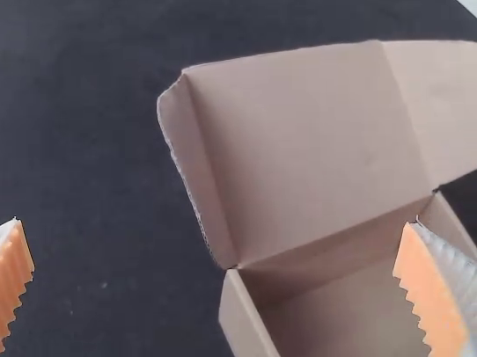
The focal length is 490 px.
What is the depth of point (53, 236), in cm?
38.9
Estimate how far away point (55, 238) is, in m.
0.388
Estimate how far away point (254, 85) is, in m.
0.315
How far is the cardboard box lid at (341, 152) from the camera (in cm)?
34.2
